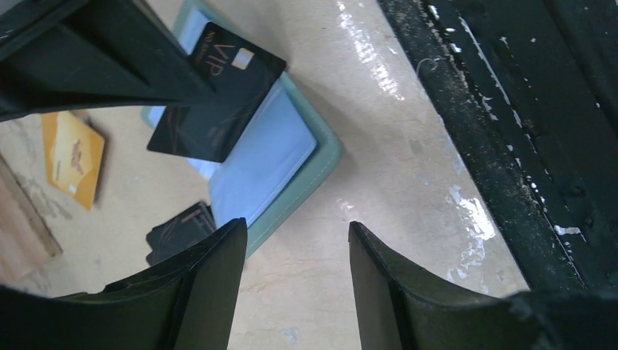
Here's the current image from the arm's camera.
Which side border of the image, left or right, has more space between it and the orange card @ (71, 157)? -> Right.
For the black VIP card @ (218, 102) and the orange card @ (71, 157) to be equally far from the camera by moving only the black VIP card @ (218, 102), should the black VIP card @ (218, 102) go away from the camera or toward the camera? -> Away from the camera.
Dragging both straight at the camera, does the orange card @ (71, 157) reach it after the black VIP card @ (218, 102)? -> Yes.
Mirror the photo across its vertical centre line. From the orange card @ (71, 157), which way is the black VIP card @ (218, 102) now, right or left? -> Left.
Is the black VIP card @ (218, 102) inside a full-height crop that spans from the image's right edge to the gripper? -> No.
